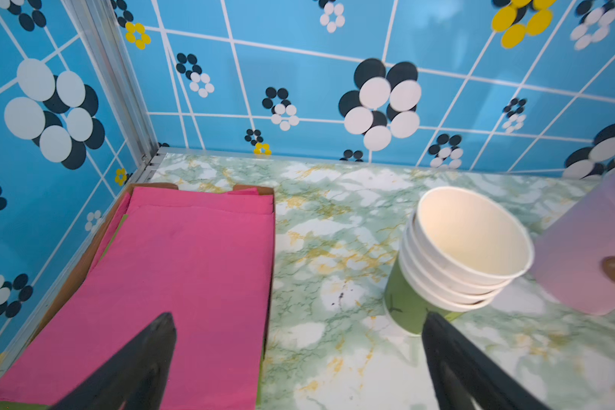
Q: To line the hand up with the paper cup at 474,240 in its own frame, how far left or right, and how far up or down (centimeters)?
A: right: 17.2 / down: 6.7
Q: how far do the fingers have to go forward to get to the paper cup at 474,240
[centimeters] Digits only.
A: 12.9
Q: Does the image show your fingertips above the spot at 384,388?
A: yes
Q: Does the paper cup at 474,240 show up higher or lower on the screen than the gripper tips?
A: higher
